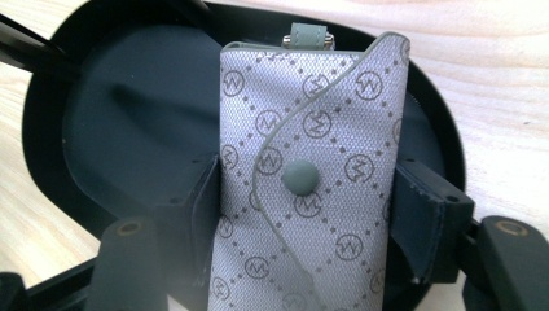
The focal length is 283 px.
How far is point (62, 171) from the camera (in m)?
0.221
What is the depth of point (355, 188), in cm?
7.5
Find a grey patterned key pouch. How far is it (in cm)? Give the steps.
Pixel: (311, 180)
Edge pixels: (223, 166), (391, 173)
Span in pixels = √((391 − 223)² + (173 − 166)²) = 168 px
Actual span ≈ 4.7 cm
Depth = focal length × actual span / span in pixels = 283 × 4.7 / 168 = 7.9 cm
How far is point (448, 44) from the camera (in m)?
0.137
